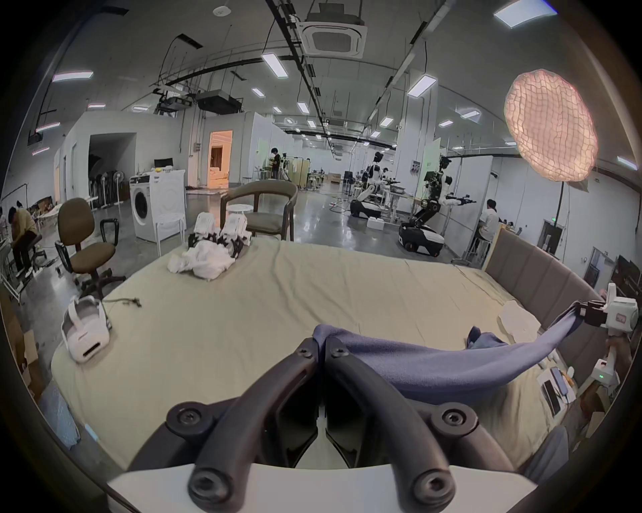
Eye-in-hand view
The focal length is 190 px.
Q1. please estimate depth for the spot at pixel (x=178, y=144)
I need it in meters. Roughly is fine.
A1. From the lens, the spot at pixel (x=178, y=144) is about 4.90 meters away.

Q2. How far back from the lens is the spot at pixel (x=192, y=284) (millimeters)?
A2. Along the camera's viewing axis, the spot at pixel (x=192, y=284) is 595 millimeters out.

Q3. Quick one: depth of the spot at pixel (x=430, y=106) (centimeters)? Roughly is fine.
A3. From the lens, the spot at pixel (x=430, y=106) is about 412 centimeters away.

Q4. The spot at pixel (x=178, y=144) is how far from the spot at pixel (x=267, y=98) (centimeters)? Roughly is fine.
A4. A straight line from the spot at pixel (x=267, y=98) to the spot at pixel (x=178, y=144) would be 378 centimeters long.

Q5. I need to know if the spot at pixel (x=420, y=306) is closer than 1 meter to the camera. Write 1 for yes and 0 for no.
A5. 1

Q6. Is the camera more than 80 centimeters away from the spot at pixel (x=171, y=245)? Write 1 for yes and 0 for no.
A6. 1

